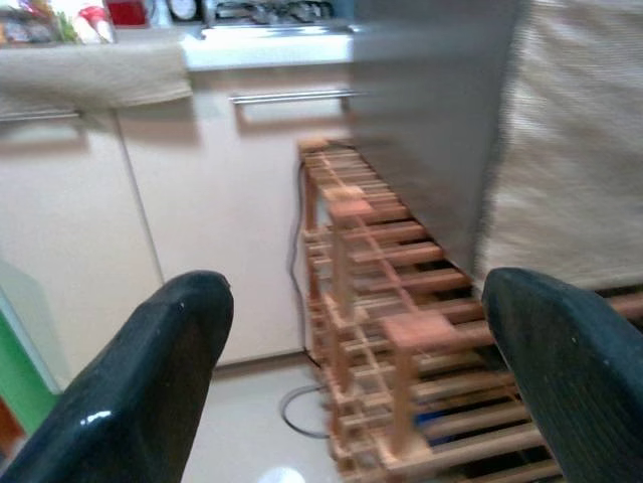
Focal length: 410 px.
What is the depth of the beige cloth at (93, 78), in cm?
57.5
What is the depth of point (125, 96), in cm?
62.8
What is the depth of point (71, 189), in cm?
70.0
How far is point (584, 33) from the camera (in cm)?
24.5
